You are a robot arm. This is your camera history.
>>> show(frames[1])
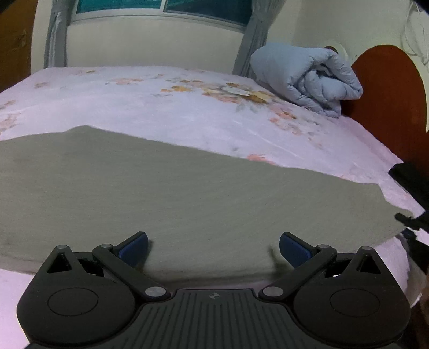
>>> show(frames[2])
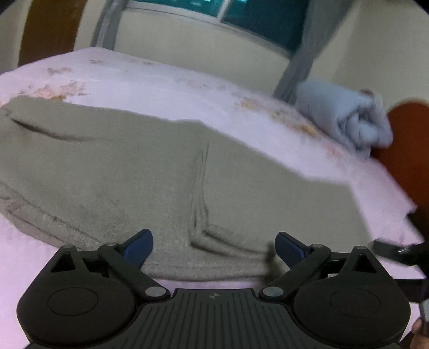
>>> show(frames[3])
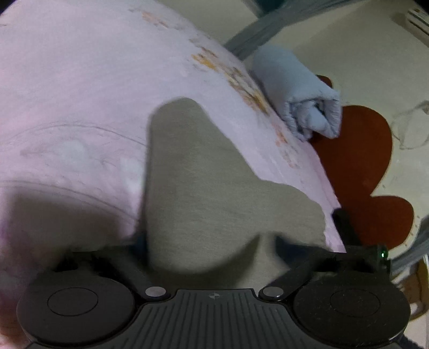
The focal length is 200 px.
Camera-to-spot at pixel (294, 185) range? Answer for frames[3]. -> 49.3 cm
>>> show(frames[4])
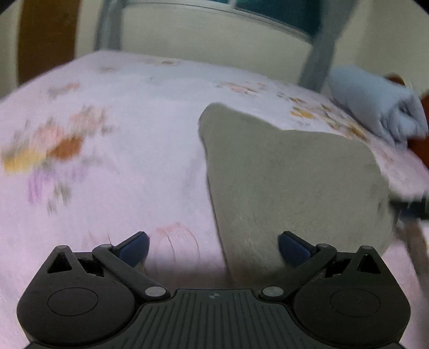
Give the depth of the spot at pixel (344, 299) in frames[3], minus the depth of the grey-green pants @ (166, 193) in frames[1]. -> -18.8 cm
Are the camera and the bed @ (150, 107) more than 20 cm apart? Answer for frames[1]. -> yes
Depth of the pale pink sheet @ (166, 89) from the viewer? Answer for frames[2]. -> 50.4 cm
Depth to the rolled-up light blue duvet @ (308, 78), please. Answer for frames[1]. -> 76.4 cm
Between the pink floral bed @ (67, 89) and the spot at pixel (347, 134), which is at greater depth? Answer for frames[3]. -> the spot at pixel (347, 134)
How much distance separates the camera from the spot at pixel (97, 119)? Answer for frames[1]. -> 35.6 cm
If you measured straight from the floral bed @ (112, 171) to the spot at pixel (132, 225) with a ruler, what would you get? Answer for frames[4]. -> 7.9 cm
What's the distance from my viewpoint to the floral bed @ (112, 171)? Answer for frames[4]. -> 20.2 cm
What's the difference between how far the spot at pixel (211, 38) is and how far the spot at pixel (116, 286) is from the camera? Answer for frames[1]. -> 133.3 cm
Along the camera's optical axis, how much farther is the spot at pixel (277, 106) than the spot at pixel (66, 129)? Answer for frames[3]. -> 78.8 cm
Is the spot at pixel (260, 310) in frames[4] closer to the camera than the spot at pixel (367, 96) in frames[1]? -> yes
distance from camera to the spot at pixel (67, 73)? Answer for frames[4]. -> 47.1 cm
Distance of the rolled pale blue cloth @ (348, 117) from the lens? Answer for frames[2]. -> 81.2 cm
